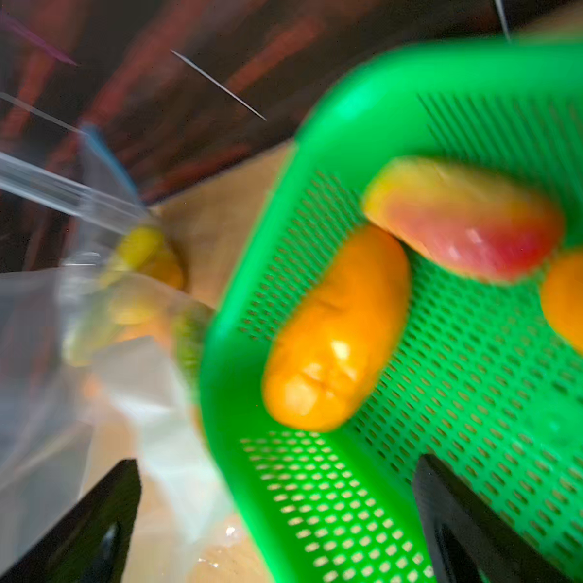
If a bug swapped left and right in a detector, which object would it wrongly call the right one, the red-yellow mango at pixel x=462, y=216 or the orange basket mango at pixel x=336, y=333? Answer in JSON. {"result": "the orange basket mango"}
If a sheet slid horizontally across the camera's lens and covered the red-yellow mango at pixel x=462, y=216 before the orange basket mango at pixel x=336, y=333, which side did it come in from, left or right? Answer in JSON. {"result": "right"}
